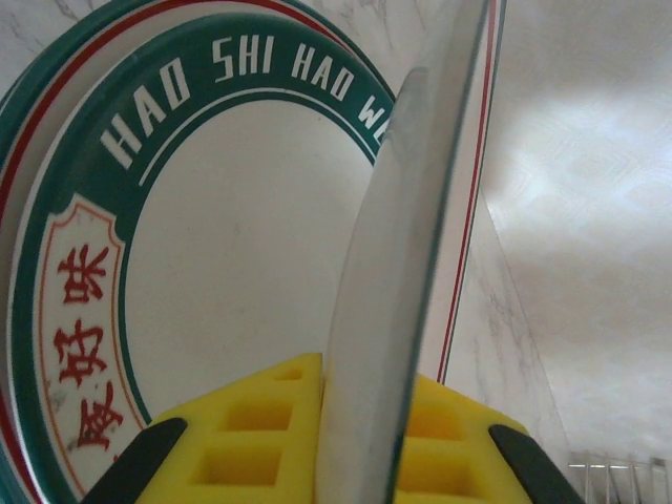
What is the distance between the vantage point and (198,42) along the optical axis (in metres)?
0.11

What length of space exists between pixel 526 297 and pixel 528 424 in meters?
0.14

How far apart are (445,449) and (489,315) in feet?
1.11

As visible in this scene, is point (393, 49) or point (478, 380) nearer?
point (393, 49)

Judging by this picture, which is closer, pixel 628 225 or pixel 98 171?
pixel 98 171

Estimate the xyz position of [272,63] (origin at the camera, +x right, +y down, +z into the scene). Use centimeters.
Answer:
(-2.1, -6.2, 13.5)

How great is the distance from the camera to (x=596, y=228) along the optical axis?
1.143 ft

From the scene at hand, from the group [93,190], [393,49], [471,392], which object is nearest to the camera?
[93,190]

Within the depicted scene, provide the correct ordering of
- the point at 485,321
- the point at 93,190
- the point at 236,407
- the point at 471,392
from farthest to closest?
the point at 485,321 > the point at 471,392 > the point at 93,190 > the point at 236,407

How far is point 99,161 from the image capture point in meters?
0.09

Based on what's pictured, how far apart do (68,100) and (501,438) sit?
104 millimetres

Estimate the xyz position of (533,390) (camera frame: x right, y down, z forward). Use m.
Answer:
(0.233, 0.164, 0.478)

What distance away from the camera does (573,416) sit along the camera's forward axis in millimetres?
557

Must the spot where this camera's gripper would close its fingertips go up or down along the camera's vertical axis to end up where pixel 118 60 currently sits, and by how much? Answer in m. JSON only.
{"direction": "up", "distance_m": 0.074}

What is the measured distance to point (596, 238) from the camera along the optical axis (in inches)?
13.99

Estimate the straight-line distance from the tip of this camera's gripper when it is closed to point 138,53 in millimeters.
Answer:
91

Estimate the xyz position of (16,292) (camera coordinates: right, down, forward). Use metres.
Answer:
(-0.063, 0.008, 0.080)

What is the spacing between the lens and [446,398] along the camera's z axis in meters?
0.07

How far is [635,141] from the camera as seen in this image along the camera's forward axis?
289 mm

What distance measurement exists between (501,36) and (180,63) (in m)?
0.25

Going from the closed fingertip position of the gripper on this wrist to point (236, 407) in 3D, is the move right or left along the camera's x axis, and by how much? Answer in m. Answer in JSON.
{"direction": "left", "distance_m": 0.018}

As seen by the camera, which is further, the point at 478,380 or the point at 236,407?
the point at 478,380

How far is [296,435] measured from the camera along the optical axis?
0.206 ft

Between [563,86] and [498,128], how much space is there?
54 millimetres

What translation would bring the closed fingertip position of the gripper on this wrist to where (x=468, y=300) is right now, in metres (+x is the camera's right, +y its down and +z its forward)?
(0.108, 0.011, 0.239)

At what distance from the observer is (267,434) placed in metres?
0.06

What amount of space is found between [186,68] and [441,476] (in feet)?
0.36
